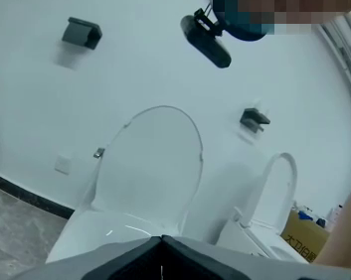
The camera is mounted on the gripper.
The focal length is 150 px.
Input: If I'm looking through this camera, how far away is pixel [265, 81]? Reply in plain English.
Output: Roughly 39.4 inches from the viewpoint.
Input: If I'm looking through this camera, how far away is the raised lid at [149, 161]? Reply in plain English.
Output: Roughly 19.4 inches from the viewpoint.
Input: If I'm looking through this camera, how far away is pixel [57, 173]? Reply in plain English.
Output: Roughly 26.6 inches from the viewpoint.
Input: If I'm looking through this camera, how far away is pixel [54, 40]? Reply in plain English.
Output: Roughly 24.1 inches from the viewpoint.
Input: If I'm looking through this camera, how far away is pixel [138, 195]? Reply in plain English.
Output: Roughly 18.5 inches from the viewpoint.
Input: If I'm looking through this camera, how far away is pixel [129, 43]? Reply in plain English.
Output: Roughly 28.9 inches from the viewpoint.
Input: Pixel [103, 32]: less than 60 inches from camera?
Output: Yes
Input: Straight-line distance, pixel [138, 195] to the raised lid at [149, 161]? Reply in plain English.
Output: Close to 4.9 inches.
